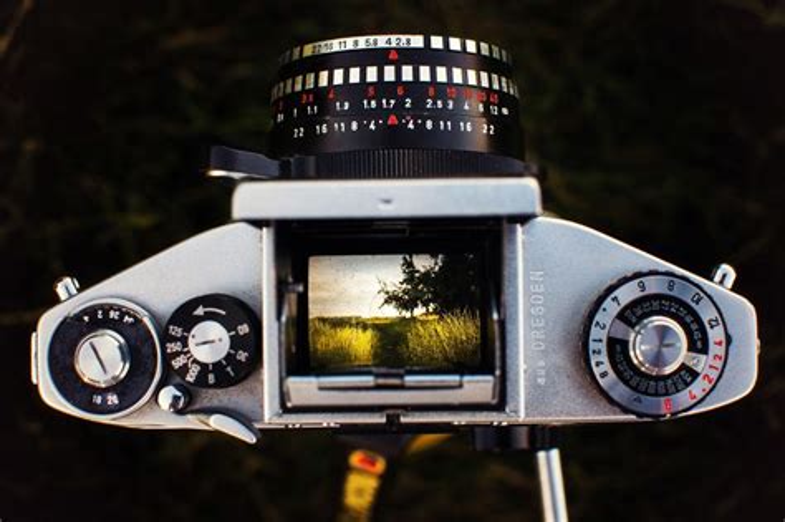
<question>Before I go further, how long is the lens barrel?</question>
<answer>53 millimeters.</answer>
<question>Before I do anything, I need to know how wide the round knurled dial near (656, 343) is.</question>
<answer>30 millimeters.</answer>
